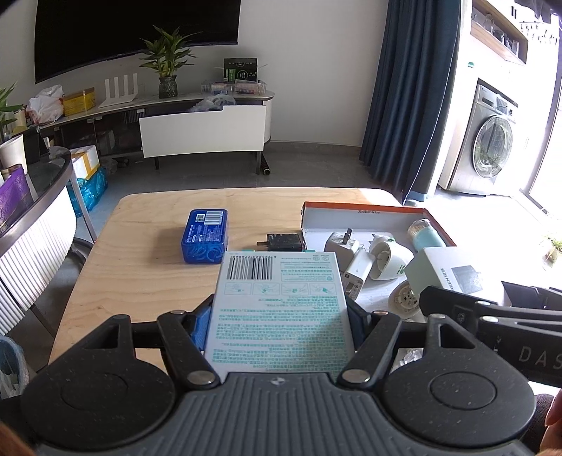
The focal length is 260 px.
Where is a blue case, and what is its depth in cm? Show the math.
Pixel: (206, 238)
Edges: (182, 236), (227, 236)
Span in the image = 227 - 182 = 45 px
Physical span: about 5.9 cm
Distance from the camera = focal length * physical span / span in the image = 260 * 5.9 / 45 = 34.1 cm
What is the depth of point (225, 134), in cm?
109.5
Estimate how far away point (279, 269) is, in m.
0.135
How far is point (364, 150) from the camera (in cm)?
159.4
